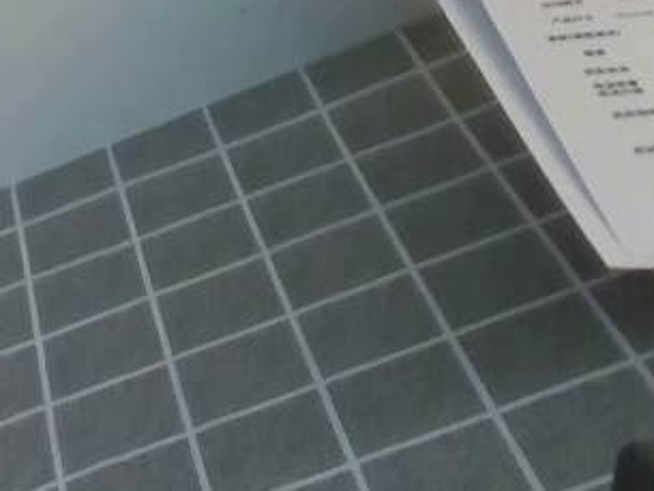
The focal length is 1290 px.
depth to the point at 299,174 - 56.8 cm
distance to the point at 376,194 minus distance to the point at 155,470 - 8.7 cm
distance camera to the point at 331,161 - 56.9 cm
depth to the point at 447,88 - 58.8 cm
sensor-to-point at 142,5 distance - 57.2 cm
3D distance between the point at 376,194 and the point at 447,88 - 7.2 cm
